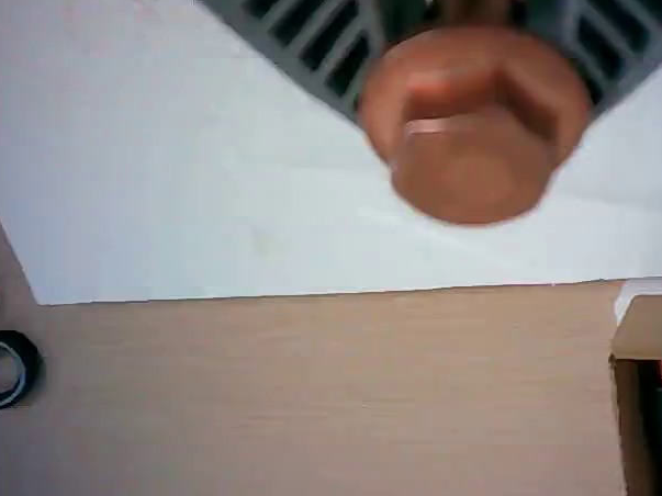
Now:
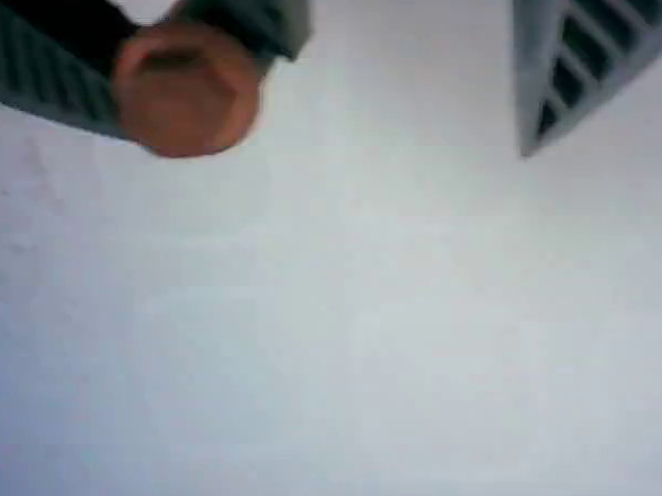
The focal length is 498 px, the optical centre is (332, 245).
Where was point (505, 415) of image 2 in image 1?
out of view
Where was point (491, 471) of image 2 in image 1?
out of view
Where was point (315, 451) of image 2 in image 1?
out of view
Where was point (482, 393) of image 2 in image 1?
out of view
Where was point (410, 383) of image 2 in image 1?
out of view
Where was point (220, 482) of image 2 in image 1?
out of view
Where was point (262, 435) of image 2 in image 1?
out of view
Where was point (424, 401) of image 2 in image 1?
out of view
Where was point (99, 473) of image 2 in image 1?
out of view
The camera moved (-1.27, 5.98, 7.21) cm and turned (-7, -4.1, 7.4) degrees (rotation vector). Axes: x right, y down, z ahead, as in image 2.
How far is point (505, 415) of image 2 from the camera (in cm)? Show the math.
In image 1: out of view, so can't triangulate
Depth by eye ≈ 26.1 cm
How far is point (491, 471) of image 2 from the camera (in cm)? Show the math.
In image 1: out of view, so can't triangulate
Depth by eye ≈ 25.0 cm
